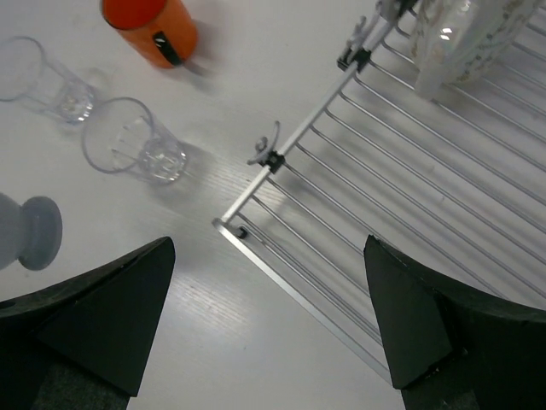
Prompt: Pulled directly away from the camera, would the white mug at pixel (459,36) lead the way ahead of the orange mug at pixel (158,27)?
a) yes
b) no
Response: b)

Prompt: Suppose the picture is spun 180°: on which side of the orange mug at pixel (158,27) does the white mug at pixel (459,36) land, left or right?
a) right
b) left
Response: b)

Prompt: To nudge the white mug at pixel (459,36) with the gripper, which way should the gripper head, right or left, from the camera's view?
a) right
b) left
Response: a)

